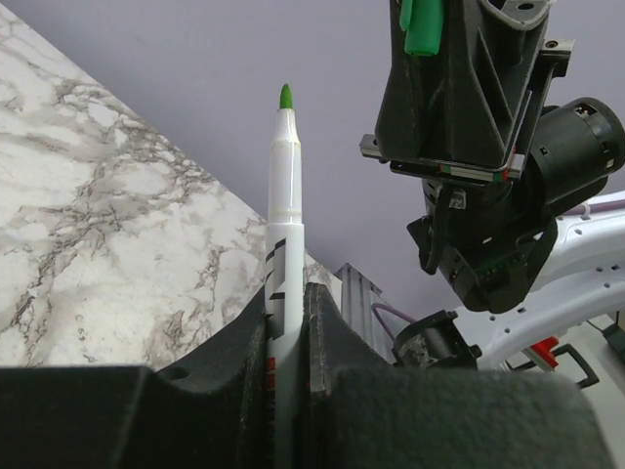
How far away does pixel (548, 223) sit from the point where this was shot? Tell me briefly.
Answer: Relative to the camera, pixel (548, 223) sits at a depth of 12.0 inches.
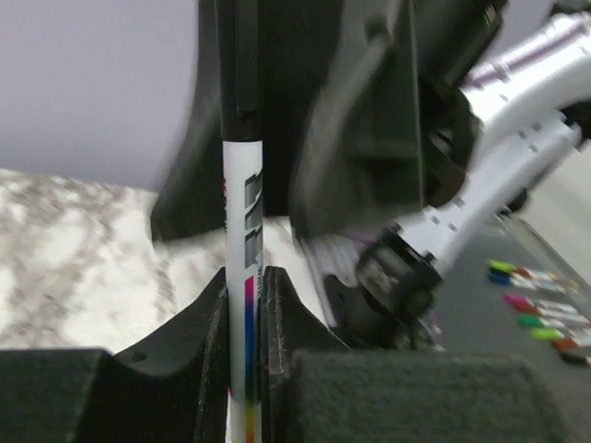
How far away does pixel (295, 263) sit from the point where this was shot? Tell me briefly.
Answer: Relative to the camera, pixel (295, 263) sits at a depth of 24.2 inches.
